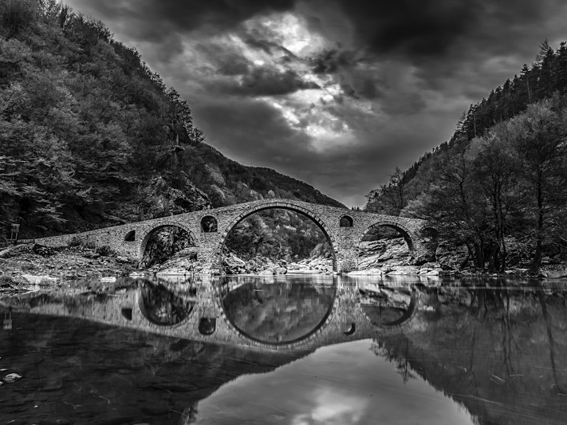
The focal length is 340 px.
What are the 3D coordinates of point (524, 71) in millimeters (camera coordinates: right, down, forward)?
(46104, -27040, 66099)

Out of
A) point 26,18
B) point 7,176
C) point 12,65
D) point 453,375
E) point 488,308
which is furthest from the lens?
point 26,18

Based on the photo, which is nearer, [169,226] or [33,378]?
[33,378]

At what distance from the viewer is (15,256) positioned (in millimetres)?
19523

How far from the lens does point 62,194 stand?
2994 cm

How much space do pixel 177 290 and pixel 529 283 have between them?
1573 centimetres

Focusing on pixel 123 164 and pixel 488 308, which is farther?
pixel 123 164

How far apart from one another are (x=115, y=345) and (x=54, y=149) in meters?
27.6

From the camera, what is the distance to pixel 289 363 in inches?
165

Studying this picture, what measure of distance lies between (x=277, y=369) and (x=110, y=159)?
37.9 metres

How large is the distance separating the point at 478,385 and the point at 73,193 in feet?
113

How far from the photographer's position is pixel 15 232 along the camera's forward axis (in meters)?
23.0

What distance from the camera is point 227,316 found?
8176mm

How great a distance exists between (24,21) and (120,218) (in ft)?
79.1

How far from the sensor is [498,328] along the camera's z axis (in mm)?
5695

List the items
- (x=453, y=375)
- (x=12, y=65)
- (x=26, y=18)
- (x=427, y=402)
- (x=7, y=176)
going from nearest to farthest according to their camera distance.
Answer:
(x=427, y=402)
(x=453, y=375)
(x=7, y=176)
(x=12, y=65)
(x=26, y=18)

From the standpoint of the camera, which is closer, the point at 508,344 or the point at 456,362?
the point at 456,362

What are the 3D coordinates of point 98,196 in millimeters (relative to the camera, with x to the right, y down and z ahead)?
(-19626, -1682, 35602)

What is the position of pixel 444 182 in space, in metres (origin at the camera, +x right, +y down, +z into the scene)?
(12.91, -2.43, 27.55)

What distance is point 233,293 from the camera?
14878mm

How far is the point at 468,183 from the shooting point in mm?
25809

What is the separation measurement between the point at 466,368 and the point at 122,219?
126 feet

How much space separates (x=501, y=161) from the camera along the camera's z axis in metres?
22.8
